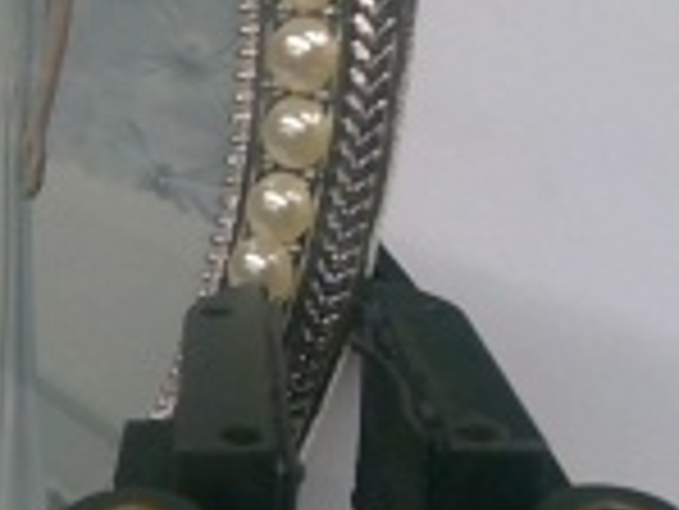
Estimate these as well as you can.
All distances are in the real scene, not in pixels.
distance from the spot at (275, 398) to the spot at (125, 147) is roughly 5.1 centimeters
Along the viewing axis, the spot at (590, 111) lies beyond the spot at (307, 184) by 19.8 centimeters.
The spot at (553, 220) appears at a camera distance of 26.0 centimeters.
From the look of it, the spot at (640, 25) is 33.6 centimeters from the camera.
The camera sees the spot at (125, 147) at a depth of 11.7 centimeters.
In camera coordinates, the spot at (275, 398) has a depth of 7.7 centimeters.
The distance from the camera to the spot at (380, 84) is 9.7 centimeters.
